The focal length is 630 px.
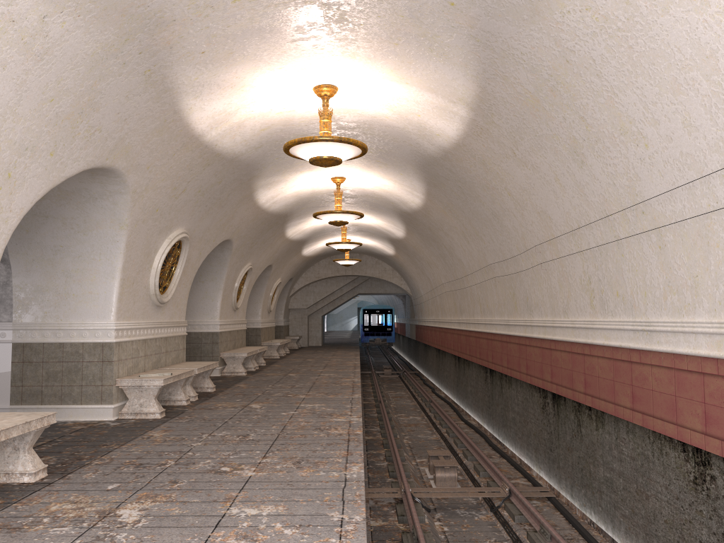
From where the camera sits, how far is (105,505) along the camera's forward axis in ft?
13.9

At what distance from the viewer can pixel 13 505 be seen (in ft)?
14.0

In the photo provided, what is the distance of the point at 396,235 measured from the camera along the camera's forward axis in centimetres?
1810

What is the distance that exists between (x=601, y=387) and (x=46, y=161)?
5.72m

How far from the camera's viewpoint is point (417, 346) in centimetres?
2754

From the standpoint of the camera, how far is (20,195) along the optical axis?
5.33 m

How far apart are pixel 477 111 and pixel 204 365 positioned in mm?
6001

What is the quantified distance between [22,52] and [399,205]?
32.6 ft

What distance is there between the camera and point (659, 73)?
13.4 feet

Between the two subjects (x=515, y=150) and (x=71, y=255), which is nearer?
(x=515, y=150)

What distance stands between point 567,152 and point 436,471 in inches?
197

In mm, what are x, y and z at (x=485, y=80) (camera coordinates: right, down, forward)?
(1194, -1844, 6068)

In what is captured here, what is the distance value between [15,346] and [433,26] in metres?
6.36

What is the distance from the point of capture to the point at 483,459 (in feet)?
30.9

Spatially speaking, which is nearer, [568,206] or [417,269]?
[568,206]

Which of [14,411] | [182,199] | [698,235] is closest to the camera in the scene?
[698,235]

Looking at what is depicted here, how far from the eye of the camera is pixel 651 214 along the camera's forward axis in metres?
5.00

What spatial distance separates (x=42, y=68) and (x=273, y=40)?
7.30 feet

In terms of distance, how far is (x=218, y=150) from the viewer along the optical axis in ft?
27.7

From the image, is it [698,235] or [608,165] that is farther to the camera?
[608,165]

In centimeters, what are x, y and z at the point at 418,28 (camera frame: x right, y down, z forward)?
(51, -220, 568)

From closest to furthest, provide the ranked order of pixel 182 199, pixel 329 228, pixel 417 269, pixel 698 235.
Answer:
1. pixel 698 235
2. pixel 182 199
3. pixel 329 228
4. pixel 417 269

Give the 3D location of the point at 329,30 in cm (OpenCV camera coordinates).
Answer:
(-31, -231, 600)
